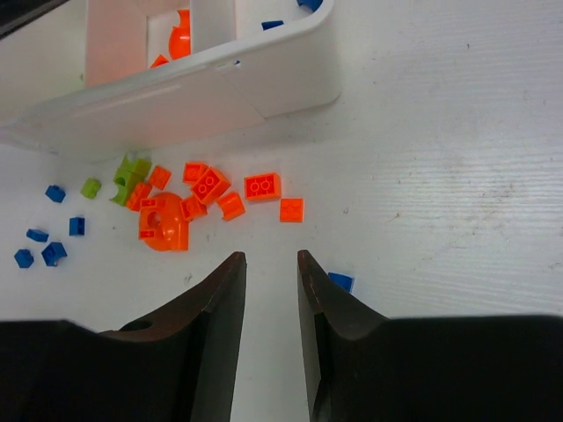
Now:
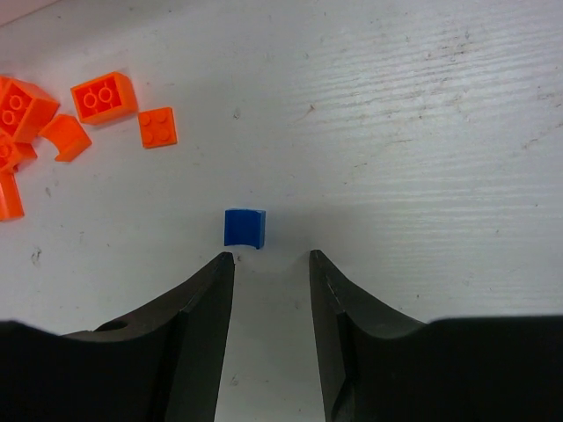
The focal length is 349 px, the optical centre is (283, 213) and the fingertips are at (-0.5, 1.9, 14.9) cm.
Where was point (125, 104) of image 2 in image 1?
[276, 192]
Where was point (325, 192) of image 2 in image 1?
[399, 273]
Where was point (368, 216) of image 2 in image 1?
[428, 295]
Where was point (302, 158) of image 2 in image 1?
[386, 247]
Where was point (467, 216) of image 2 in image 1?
[503, 309]
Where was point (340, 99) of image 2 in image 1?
[418, 213]
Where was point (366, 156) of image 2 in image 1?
[432, 253]
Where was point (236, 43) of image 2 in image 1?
[353, 166]
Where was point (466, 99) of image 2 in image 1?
[508, 227]
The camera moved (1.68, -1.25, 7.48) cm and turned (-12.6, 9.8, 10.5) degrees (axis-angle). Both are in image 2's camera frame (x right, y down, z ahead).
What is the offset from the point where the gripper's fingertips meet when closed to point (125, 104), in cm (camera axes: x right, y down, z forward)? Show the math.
In image 1: (276, 192)
Lens distortion: small
Corrected for the turn = (276, 192) rotated by (12.6, -9.8, -10.5) degrees = (203, 119)
Shift in x = 203 - 125 = 78 px
Pixels from centre = 203 - 283 = -80 px
Depth = (focal length × move right - pixels from centre × move ahead) / shift = (349 × 1.68 - (-80) × 7.48) / 78 = (586.32 - (-598.4)) / 78 = 1184.72 / 78 = 15.2 cm
Right of the camera = (x - centre x) × depth / focal length = (125 - 283) × 15.2 / 349 = -6.9 cm
Down from the camera = (y - centre y) × depth / focal length = (104 - 213) × 15.2 / 349 = -4.7 cm
Offset = (right, down, depth) - fingertips = (-6.9, -4.7, 15.2) - (-0.5, 1.9, 14.9) = (-6.4, -6.6, 0.3) cm
Would the fingertips close on that exact spot? no
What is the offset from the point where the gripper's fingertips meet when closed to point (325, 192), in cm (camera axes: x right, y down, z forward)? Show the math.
In image 1: (399, 273)
Lens distortion: small
Corrected for the turn = (399, 273) rotated by (12.6, -9.8, -10.5) degrees = (337, 179)
Shift in y = 179 - 192 = -13 px
Pixels from centre = 179 - 213 = -34 px
Depth = (focal length × move down - pixels from centre × move ahead) / shift = (349 × (-1.25) - (-34) × 7.48) / (-13) = (-436.25 - (-254.32)) / (-13) = -181.93 / (-13) = 14.0 cm
Right of the camera = (x - centre x) × depth / focal length = (325 - 283) × 14.0 / 349 = 1.7 cm
Down from the camera = (y - centre y) × depth / focal length = (192 - 213) × 14.0 / 349 = -0.8 cm
Offset = (right, down, depth) - fingertips = (1.7, -0.8, 14.0) - (-0.5, 1.9, 14.9) = (2.2, -2.7, -0.9) cm
Would the fingertips close on that exact spot? no
